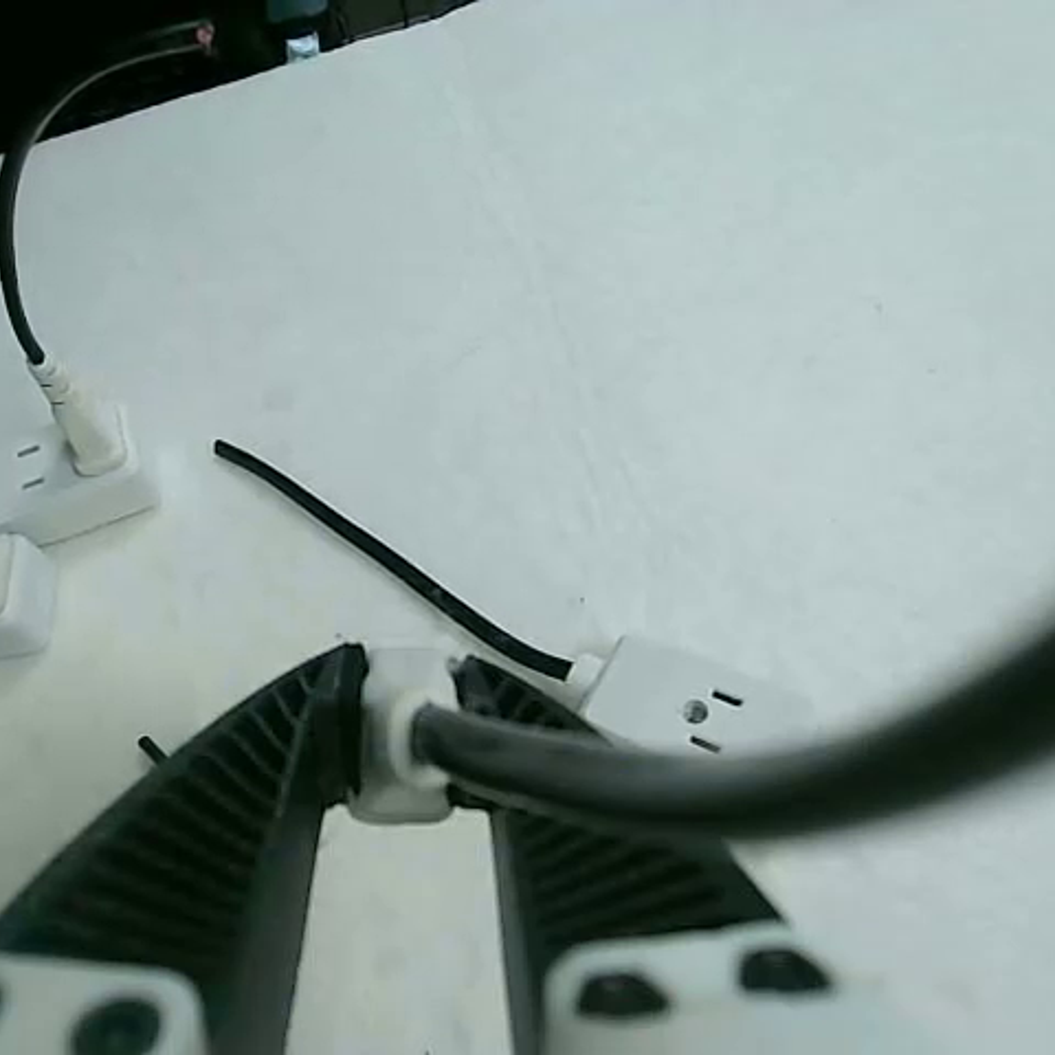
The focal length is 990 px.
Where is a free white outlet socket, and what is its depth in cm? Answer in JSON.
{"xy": [31, 493], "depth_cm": 27.7}
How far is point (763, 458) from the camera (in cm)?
26.9
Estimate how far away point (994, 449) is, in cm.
26.0
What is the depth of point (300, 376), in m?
0.307
